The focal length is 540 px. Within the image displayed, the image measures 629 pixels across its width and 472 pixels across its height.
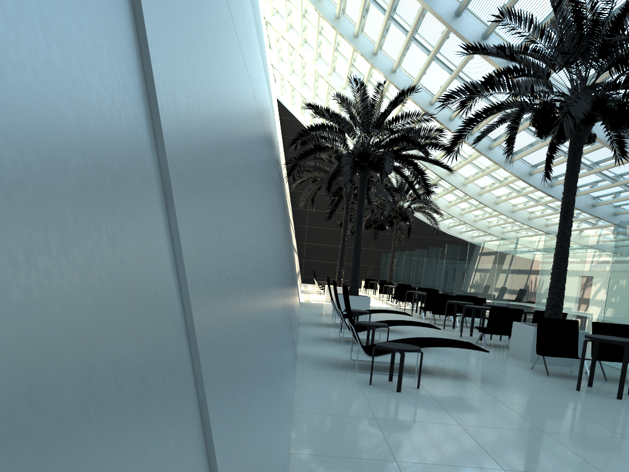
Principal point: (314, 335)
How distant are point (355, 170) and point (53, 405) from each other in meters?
16.1

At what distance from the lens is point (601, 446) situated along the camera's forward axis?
4865 mm

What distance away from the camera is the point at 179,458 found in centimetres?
111

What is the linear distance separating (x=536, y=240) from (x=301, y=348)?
8.11 metres

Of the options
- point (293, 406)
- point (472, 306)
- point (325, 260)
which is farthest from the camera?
point (325, 260)

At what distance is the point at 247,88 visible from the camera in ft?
15.8

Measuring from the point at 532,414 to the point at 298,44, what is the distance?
998 inches

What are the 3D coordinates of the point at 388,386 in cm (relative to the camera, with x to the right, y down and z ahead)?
(92, 63, 663)

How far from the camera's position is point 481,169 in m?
24.2

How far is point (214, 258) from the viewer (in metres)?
1.76

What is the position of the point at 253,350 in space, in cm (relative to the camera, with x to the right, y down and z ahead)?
(-29, 7, 255)

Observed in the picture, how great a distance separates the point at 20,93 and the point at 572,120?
9047mm

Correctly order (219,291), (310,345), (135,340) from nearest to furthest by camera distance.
(135,340)
(219,291)
(310,345)

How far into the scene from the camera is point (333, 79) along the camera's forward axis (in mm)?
26278

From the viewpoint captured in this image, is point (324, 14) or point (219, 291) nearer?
point (219, 291)

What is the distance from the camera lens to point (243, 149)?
11.5ft

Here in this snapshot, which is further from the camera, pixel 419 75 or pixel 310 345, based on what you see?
pixel 419 75

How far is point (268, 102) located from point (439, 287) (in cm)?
1334

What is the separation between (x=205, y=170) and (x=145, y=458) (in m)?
1.20

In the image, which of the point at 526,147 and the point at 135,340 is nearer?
the point at 135,340

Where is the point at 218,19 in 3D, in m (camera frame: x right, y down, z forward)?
(-0.54, -1.78, 3.03)

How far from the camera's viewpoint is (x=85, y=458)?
2.22 feet

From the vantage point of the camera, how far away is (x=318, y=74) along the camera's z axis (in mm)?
26464
